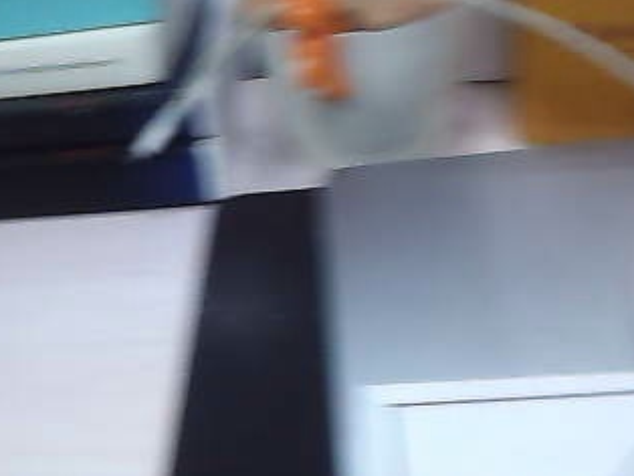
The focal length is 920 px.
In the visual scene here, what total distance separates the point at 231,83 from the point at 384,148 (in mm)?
88

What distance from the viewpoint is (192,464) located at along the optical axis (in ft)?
0.941

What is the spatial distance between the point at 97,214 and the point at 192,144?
0.194 ft

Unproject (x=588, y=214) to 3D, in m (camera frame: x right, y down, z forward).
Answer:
(0.099, -0.008, 0.350)

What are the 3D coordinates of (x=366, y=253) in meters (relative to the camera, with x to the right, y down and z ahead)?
(0.018, 0.006, 0.340)

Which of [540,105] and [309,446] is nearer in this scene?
[309,446]

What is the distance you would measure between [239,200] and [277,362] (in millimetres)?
115

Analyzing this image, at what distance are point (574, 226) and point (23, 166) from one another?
23.8 centimetres

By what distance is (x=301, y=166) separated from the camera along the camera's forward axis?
43.8cm

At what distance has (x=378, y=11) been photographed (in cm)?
38.6

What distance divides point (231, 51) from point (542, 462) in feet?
0.810

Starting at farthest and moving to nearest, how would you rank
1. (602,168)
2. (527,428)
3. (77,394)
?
(602,168)
(77,394)
(527,428)

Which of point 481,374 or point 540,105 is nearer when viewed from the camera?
point 481,374

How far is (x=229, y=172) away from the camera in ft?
1.417

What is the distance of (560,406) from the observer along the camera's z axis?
0.888 ft

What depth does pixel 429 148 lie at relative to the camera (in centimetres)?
43.4

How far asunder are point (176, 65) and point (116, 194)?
0.223 ft

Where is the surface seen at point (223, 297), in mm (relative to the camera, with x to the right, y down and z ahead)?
(-37, 23, 358)

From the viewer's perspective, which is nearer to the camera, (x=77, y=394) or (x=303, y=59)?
(x=77, y=394)

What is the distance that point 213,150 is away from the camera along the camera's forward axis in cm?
40.8

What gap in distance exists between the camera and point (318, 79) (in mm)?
379

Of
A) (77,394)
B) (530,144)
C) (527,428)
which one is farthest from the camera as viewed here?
(530,144)

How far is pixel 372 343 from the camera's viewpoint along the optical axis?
0.298 metres
